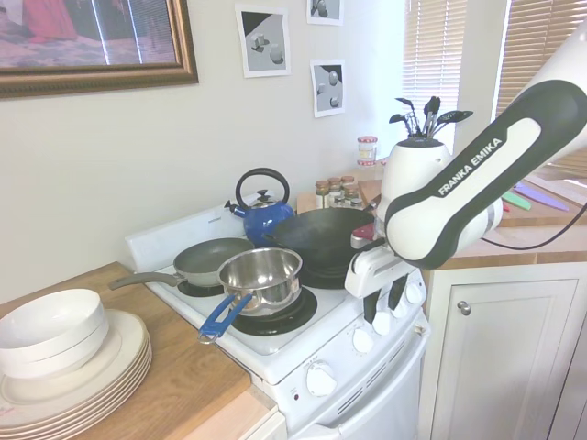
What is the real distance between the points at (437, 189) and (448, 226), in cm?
4.4
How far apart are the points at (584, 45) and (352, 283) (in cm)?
41.2
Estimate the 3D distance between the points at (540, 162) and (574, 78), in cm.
7.6
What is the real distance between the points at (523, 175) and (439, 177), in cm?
8.0
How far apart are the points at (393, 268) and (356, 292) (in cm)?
8.2
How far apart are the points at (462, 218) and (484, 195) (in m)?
0.04
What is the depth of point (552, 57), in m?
0.35
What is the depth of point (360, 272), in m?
0.58
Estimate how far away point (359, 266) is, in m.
0.58
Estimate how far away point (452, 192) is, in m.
0.40
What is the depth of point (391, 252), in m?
0.59
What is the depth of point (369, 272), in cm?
58.0
